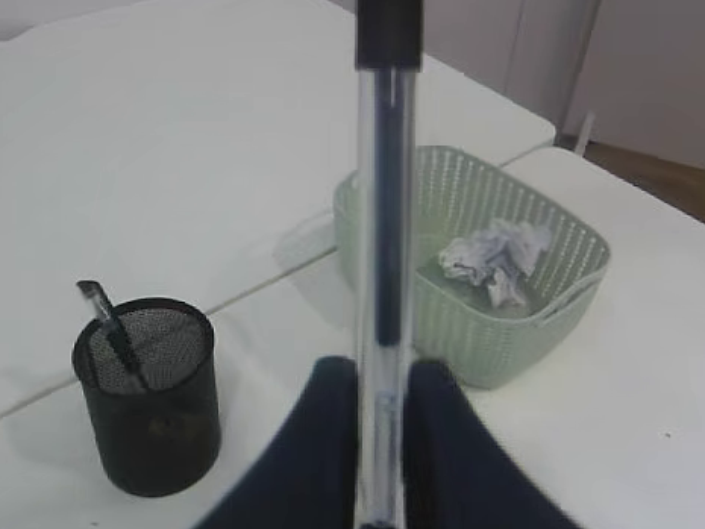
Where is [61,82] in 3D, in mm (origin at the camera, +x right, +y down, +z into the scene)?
(-349, -219, 897)

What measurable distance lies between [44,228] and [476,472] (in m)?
0.683

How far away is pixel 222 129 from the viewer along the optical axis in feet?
2.756

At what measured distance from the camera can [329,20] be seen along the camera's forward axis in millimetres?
1079

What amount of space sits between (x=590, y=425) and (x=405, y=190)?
0.509 meters

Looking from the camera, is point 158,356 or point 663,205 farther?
point 663,205

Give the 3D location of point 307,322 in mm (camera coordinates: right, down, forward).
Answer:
(-38, 48, 627)

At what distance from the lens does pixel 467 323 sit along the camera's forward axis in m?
0.532

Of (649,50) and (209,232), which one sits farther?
(649,50)

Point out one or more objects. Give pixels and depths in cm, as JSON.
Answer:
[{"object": "pen", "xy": [382, 182], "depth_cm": 10.3}]

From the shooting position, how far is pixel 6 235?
687mm

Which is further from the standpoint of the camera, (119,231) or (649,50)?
(649,50)

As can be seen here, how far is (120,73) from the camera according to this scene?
0.924 meters

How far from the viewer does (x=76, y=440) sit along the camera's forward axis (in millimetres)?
531

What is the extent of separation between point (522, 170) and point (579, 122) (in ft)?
4.496

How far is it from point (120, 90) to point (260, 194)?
0.883ft

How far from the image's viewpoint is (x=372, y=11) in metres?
0.098

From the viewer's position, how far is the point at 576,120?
2081mm
